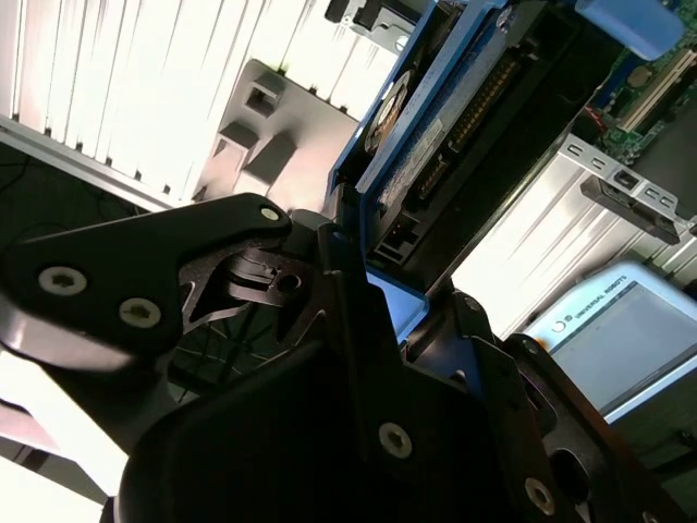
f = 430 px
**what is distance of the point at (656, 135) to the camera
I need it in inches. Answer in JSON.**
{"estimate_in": 18.1}

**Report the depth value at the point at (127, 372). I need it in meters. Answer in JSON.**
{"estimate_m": 0.066}

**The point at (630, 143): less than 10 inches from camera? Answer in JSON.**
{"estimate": false}

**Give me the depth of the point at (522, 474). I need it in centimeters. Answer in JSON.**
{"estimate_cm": 7.7}

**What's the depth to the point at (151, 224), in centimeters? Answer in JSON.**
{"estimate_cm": 8.7}

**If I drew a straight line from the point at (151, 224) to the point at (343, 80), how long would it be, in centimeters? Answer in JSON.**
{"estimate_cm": 43.6}

